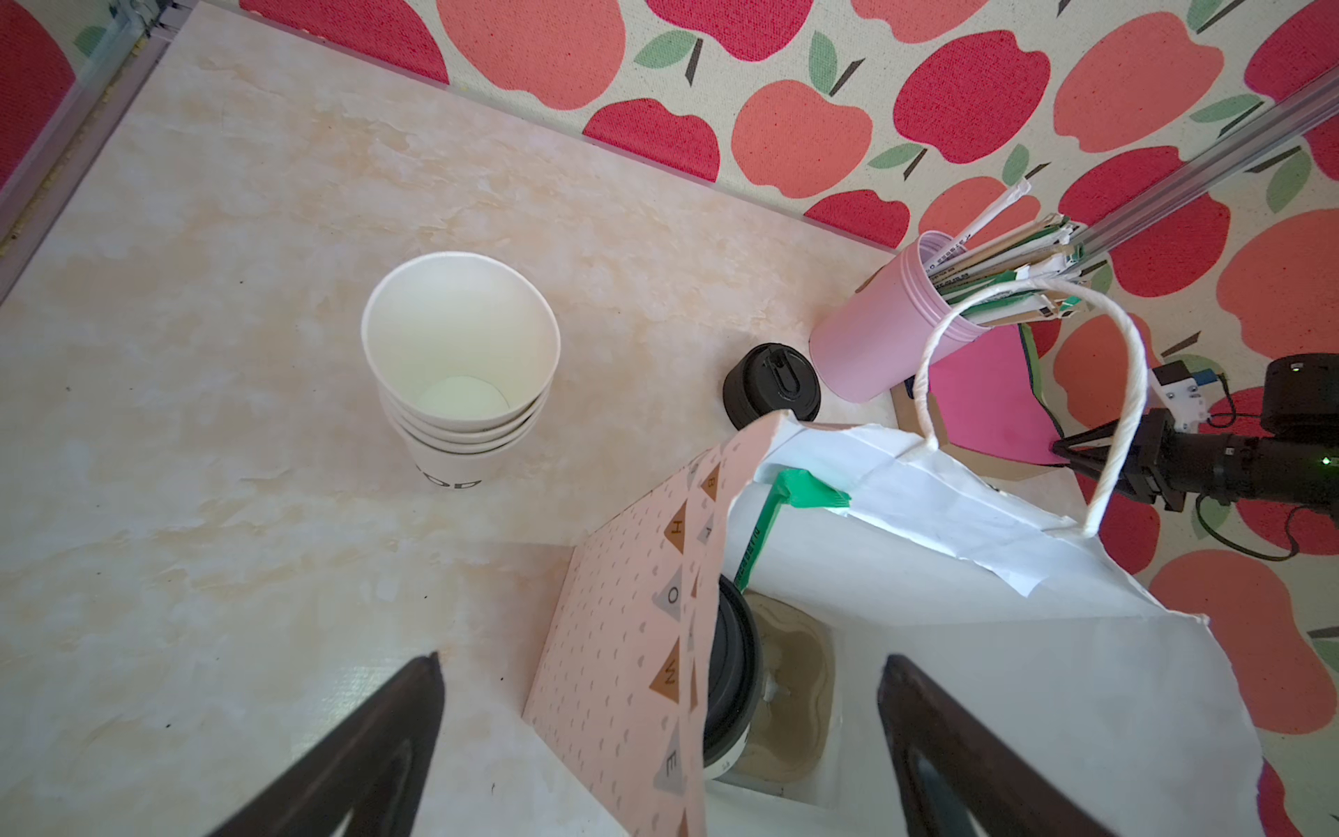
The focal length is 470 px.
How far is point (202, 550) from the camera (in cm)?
27.7
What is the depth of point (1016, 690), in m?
0.237
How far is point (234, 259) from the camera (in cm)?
34.5
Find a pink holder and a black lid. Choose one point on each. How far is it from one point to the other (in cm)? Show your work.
Pink holder: pixel (867, 344), depth ≈ 47.5 cm
Black lid: pixel (774, 379), depth ≈ 43.8 cm
Gap across the image ≈ 10.9 cm
Depth gap = 47.5 − 43.8 = 3.7 cm
Straight-line distance = √(gap across the image² + depth gap²) = √(10.9² + 3.7²) = 11.5 cm
